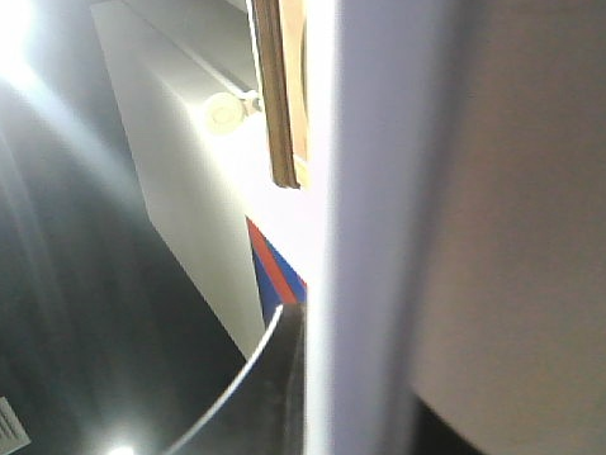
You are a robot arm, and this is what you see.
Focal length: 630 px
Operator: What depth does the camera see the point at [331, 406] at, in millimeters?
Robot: That's 96 mm.
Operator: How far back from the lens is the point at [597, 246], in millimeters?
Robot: It's roughly 232 mm from the lens.
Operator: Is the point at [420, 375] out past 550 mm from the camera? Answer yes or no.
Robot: No.
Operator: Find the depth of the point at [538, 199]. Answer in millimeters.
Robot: Looks like 243 mm.
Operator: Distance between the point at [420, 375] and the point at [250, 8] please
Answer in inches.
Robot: That's roughly 25.8 in.
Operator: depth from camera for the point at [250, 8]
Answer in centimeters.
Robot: The depth is 83.8 cm.
